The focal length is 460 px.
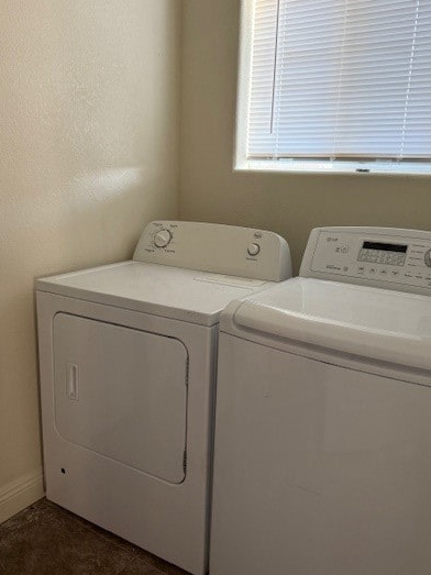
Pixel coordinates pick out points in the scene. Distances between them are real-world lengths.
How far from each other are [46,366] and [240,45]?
4.97 feet

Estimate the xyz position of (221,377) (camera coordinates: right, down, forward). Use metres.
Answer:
(0.02, 0.24, 1.26)

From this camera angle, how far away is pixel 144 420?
1442 millimetres

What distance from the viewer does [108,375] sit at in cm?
150

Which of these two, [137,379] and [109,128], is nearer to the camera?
[137,379]

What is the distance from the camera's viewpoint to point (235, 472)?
4.19 feet

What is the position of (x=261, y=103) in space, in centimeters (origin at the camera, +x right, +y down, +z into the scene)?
(20, -81, 201)

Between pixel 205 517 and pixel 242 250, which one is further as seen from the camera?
pixel 242 250

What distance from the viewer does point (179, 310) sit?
4.27 feet

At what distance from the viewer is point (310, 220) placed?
73.7 inches

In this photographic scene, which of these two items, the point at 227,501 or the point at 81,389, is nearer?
the point at 227,501

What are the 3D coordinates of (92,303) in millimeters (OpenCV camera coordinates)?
(-394, 52, 1481)

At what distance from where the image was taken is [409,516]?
101 cm

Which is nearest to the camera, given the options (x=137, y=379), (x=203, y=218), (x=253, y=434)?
(x=253, y=434)

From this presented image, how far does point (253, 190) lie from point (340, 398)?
1.17 m

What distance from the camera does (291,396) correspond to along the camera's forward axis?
1.13 meters

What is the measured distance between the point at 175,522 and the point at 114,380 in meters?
0.48

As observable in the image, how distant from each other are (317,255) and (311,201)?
1.07ft

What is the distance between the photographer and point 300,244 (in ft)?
6.28

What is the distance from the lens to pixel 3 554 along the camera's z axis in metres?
1.54

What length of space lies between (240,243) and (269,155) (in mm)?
498

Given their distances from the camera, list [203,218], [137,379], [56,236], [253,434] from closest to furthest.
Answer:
[253,434], [137,379], [56,236], [203,218]

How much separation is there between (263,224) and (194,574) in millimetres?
1319
